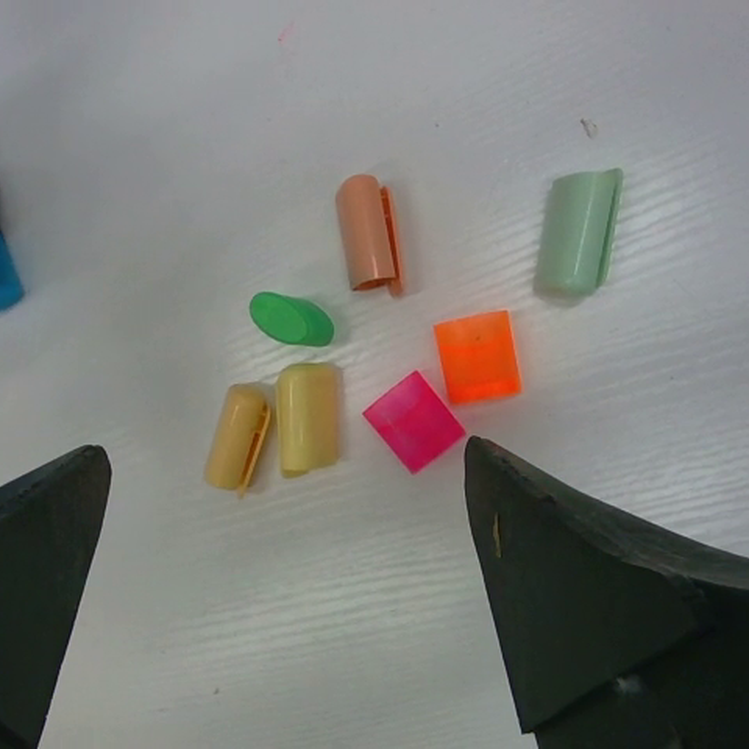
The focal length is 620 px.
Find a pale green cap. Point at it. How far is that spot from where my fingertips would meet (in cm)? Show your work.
Where the fingertips would meet: pixel (283, 458), depth ≈ 14.9 cm
Pale green cap: pixel (578, 233), depth ≈ 20.2 cm
Forward = object depth − fingertip depth = 20.2 − 14.9 = 5.3 cm
Right of the fingertips ≈ 9.5 cm
Down from the fingertips ≈ -6.7 cm
Straight-line distance = √(forward² + right² + down²) = √(5.3² + 9.5² + (-6.7)²) = 12.8 cm
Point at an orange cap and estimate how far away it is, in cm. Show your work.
Location: (475, 353)
Edge pixels: (471, 316), (484, 399)
Span in the image = √((484 − 471)² + (399 − 316)²) = 84 px
Actual span ≈ 3.0 cm
Depth = focal length × actual span ÷ span in the image = 620 × 3.0 ÷ 84 = 22.1 cm
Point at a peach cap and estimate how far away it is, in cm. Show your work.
Location: (365, 233)
Edge pixels: (359, 176), (378, 285)
Span in the image = √((378 − 359)² + (285 − 176)²) = 111 px
Actual span ≈ 4.0 cm
Depth = focal length × actual span ÷ span in the image = 620 × 4.0 ÷ 111 = 22.3 cm
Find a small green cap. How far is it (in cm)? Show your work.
Location: (289, 317)
Edge pixels: (286, 344), (296, 298)
Span in the image = √((296 − 286)² + (344 − 298)²) = 47 px
Actual span ≈ 1.7 cm
Depth = focal length × actual span ÷ span in the image = 620 × 1.7 ÷ 47 = 22.4 cm
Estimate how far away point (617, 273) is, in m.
0.216
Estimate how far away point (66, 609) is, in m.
0.124
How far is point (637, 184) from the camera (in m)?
0.213
